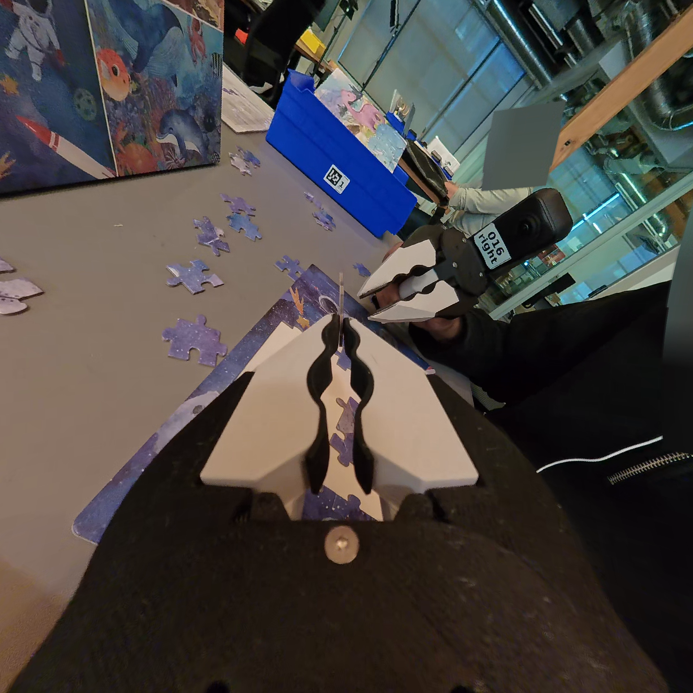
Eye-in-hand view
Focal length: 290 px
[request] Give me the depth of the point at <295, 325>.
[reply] The point at <295, 325> lies at roughly 262mm from the camera.
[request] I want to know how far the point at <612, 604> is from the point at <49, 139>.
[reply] Between the point at <612, 604> and the point at <49, 139>, the distance is 467mm.
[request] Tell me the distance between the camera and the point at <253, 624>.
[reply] The scene depth at the point at <253, 624> is 41mm.
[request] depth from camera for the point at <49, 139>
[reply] The estimated depth of the point at <49, 139> from the camera is 172mm.
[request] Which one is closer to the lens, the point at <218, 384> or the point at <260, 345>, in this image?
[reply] From the camera's viewpoint, the closer of the point at <218, 384> and the point at <260, 345> is the point at <218, 384>.
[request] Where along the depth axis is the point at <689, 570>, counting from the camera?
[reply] In this image, the depth of the point at <689, 570> is roughly 187mm.
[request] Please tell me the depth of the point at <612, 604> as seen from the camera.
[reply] Measured from the camera, the point at <612, 604> is 199mm away.
